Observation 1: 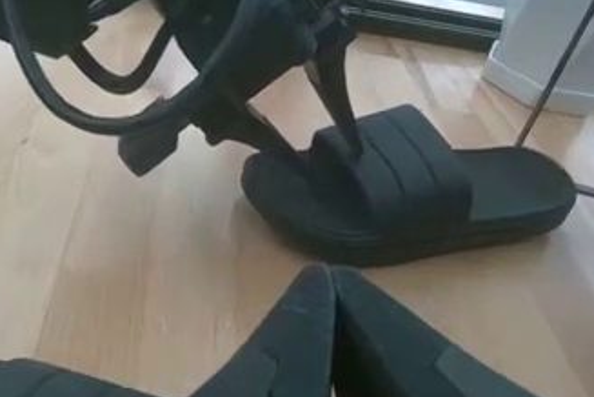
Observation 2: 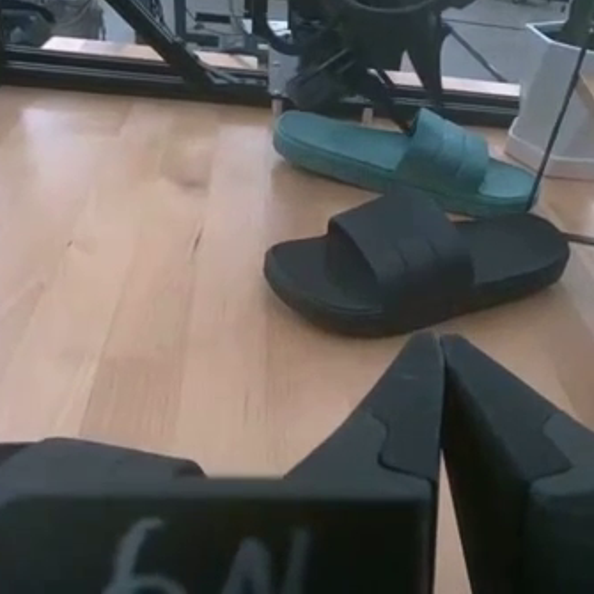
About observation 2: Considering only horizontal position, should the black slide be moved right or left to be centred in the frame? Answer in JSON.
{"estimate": "left"}
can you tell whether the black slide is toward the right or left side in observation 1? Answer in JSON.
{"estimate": "right"}
